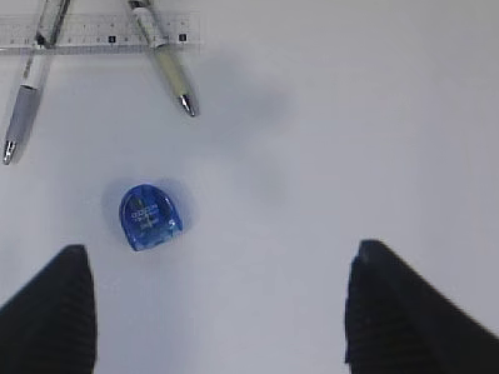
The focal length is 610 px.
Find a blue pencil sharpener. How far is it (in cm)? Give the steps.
Location: (149, 217)
Edge pixels: (137, 187), (159, 243)
Size in the image = √((159 − 137)² + (243 − 187)²) = 60 px
Physical size ≈ 3.9 cm
Distance = focal length × physical size / size in the image = 610 × 3.9 / 60 = 39.6 cm
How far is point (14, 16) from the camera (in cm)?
44.4
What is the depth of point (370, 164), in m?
0.418
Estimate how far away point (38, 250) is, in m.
0.414
